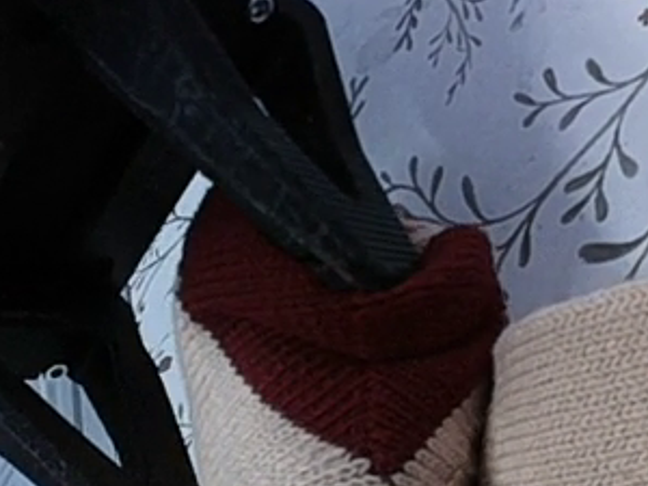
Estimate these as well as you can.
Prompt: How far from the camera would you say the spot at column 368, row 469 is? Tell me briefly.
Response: 87 millimetres.

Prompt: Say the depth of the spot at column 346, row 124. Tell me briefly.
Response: Its depth is about 125 millimetres.

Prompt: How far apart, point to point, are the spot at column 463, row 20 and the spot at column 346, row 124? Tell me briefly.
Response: Best guess: 72 millimetres.

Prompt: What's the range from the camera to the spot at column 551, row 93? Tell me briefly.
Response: It's 144 millimetres away.

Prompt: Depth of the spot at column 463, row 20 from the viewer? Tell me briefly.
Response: 179 millimetres from the camera.

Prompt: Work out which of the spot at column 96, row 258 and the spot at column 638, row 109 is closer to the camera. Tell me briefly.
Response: The spot at column 638, row 109 sits closer.

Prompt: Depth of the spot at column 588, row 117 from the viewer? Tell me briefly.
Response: Roughly 134 millimetres from the viewpoint.

